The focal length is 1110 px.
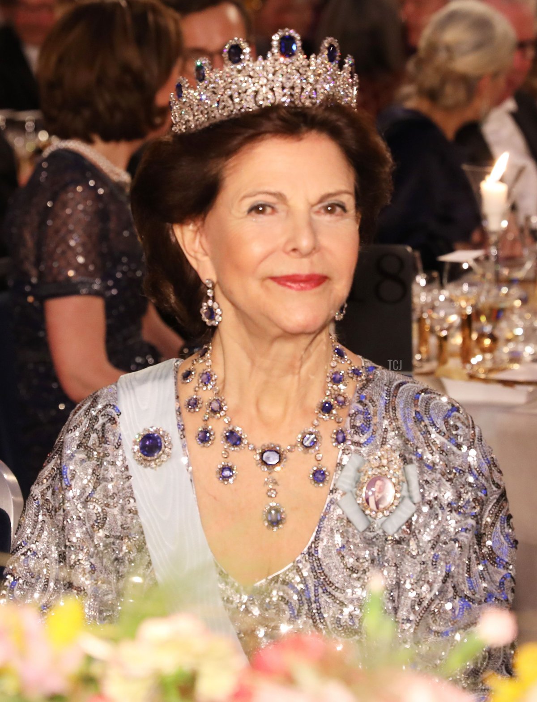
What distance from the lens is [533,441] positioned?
8.38 feet

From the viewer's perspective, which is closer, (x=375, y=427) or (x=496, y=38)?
(x=375, y=427)

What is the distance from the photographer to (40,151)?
530 cm

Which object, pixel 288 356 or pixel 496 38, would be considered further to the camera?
pixel 496 38

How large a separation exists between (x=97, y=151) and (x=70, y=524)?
1.88m

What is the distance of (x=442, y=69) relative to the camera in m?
4.69

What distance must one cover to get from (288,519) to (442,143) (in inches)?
122

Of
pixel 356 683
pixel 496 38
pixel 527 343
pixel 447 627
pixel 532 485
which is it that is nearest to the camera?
pixel 356 683

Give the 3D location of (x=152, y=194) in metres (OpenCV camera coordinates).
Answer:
(-0.21, -0.28, 2.01)

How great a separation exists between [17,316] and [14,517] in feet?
4.62

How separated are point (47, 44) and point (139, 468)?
1909 millimetres

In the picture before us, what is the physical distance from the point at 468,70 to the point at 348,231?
3.05 meters

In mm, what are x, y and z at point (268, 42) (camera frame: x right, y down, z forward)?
(-1, -1847, 6652)

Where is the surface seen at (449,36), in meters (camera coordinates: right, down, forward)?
(0.76, -1.31, 4.65)

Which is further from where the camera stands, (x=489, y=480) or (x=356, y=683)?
(x=489, y=480)

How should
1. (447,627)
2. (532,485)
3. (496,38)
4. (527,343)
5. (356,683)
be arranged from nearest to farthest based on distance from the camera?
(356,683)
(447,627)
(532,485)
(527,343)
(496,38)

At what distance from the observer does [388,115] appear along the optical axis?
4770mm

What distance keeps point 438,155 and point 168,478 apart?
305cm

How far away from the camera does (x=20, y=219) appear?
319cm

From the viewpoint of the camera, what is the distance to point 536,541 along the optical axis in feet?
8.23

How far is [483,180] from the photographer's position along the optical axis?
3.39 metres

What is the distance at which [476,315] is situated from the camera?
9.89ft

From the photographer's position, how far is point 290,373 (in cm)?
194
